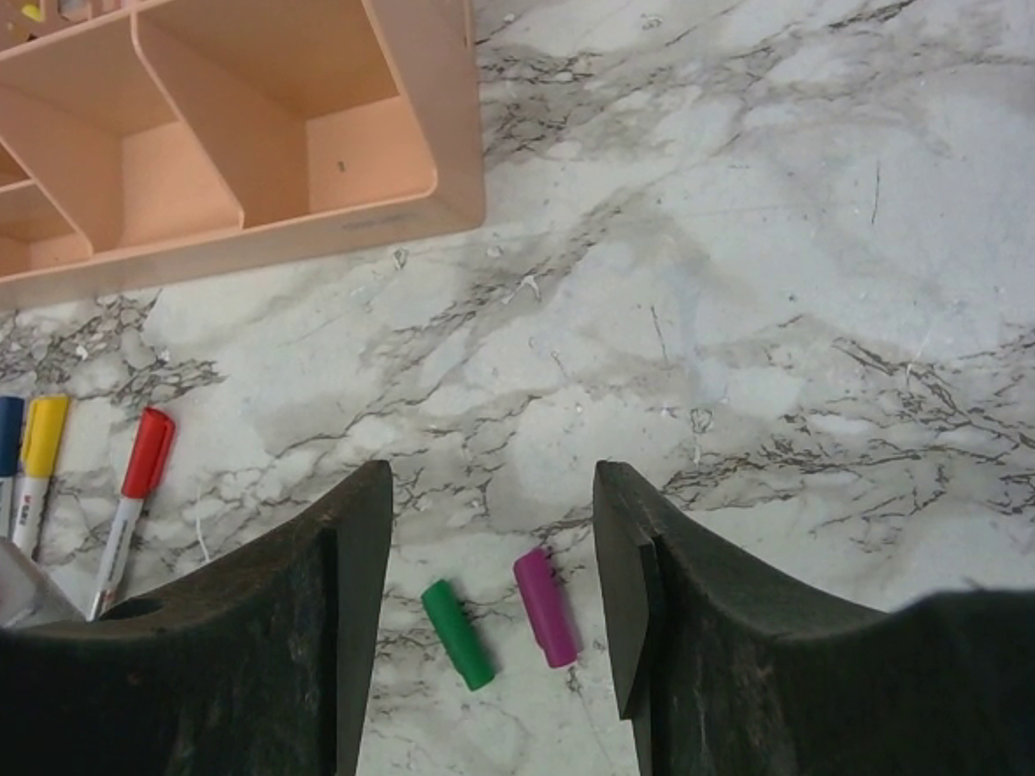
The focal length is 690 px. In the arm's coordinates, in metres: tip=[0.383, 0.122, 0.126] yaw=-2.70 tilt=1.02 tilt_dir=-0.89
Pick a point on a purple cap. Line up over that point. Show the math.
Purple cap: at (530, 569)
Going straight down, the gripper lands at: (609, 466)
Offset right in the picture ≈ -0.027 m
Offset up in the picture ≈ -0.037 m
Picture right, in the arm's axes = (cos(yaw), sin(yaw)) = (cos(-2.70), sin(-2.70)) = (-0.904, -0.427)
Picture up, in the arm's axes = (-sin(yaw), cos(yaw)) = (0.427, -0.904)
Move = offset right · picture right + offset up · picture up = -0.027 · (-0.904, -0.427) + (-0.037) · (0.427, -0.904) = (0.009, 0.045) m
Target = tip + move = (0.383, 0.122) + (0.009, 0.045) = (0.392, 0.167) m
Distance to move = √(0.009² + 0.045²) = 0.046 m
Lined up to begin with (within 0.02 m)? 0.046 ≥ 0.02, so no
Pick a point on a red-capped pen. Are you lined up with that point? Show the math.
Red-capped pen: at (157, 425)
Going straight down, the gripper lands at: (609, 466)
Offset right in the picture ≈ -0.206 m
Offset up in the picture ≈ 0.020 m
Picture right, in the arm's axes = (cos(yaw), sin(yaw)) = (cos(-2.70), sin(-2.70)) = (-0.904, -0.427)
Picture up, in the arm's axes = (-sin(yaw), cos(yaw)) = (0.427, -0.904)
Move = offset right · picture right + offset up · picture up = -0.206 · (-0.904, -0.427) + 0.020 · (0.427, -0.904) = (0.195, 0.070) m
Target = tip + move = (0.383, 0.122) + (0.195, 0.070) = (0.578, 0.192) m
Distance to move = √(0.195² + 0.070²) = 0.207 m
Lined up (within 0.02 m)? 0.207 ≥ 0.02, so no
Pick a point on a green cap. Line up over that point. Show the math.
Green cap: at (444, 613)
Going straight down, the gripper lands at: (609, 466)
Offset right in the picture ≈ -0.062 m
Offset up in the picture ≈ -0.055 m
Picture right, in the arm's axes = (cos(yaw), sin(yaw)) = (cos(-2.70), sin(-2.70)) = (-0.904, -0.427)
Picture up, in the arm's axes = (-sin(yaw), cos(yaw)) = (0.427, -0.904)
Move = offset right · picture right + offset up · picture up = -0.062 · (-0.904, -0.427) + (-0.055) · (0.427, -0.904) = (0.033, 0.076) m
Target = tip + move = (0.383, 0.122) + (0.033, 0.076) = (0.416, 0.198) m
Distance to move = √(0.033² + 0.076²) = 0.083 m
Lined up to begin with (within 0.02 m)? 0.083 ≥ 0.02, so no
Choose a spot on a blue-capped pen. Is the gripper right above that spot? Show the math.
Blue-capped pen: at (7, 411)
Going straight down, the gripper lands at: (609, 466)
Offset right in the picture ≈ -0.308 m
Offset up in the picture ≈ 0.029 m
Picture right, in the arm's axes = (cos(yaw), sin(yaw)) = (cos(-2.70), sin(-2.70)) = (-0.904, -0.427)
Picture up, in the arm's axes = (-sin(yaw), cos(yaw)) = (0.427, -0.904)
Move = offset right · picture right + offset up · picture up = -0.308 · (-0.904, -0.427) + 0.029 · (0.427, -0.904) = (0.291, 0.105) m
Target = tip + move = (0.383, 0.122) + (0.291, 0.105) = (0.674, 0.227) m
Distance to move = √(0.291² + 0.105²) = 0.309 m
Lined up (within 0.02 m)? 0.309 ≥ 0.02, so no
